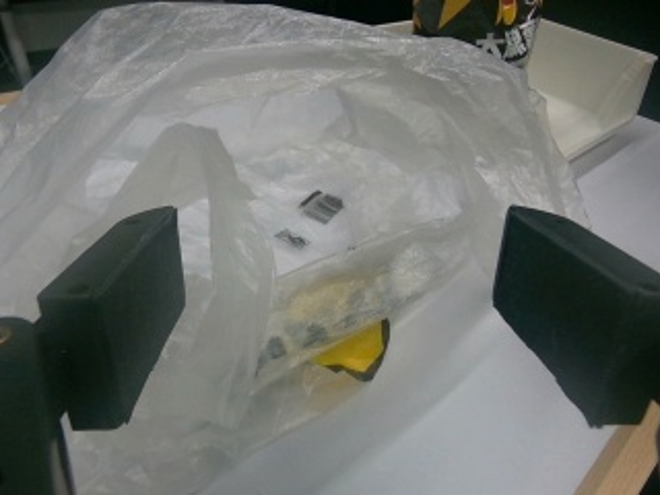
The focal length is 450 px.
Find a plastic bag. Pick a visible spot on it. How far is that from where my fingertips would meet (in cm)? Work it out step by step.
Where the fingertips would meet: at (351, 255), depth ≈ 11.2 cm
Plastic bag: at (194, 85), depth ≈ 19.3 cm
Ahead = object depth − fingertip depth = 19.3 − 11.2 = 8.1 cm
Right of the fingertips ≈ -6.0 cm
Down from the fingertips ≈ -7.2 cm
Total distance = √(ahead² + right² + down²) = √(8.1² + (-6.0)² + (-7.2)²) = 12.4 cm
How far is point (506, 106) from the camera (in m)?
0.219
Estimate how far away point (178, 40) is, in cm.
20.0
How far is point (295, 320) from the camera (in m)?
0.191
